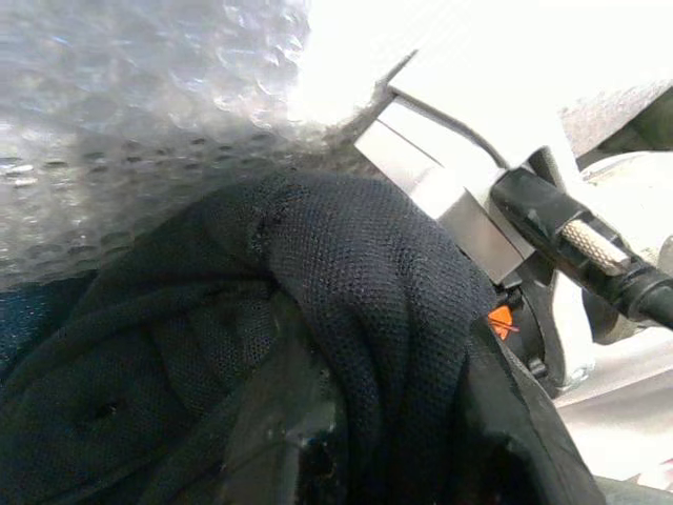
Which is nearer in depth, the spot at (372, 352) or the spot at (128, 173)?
the spot at (372, 352)

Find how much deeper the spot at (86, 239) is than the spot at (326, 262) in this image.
5.1 centimeters

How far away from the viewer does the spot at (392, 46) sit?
9.9 centimeters

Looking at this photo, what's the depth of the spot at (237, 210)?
9.5 centimeters

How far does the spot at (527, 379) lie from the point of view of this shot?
6.2 centimeters

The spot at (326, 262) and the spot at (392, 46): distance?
6.2 centimeters

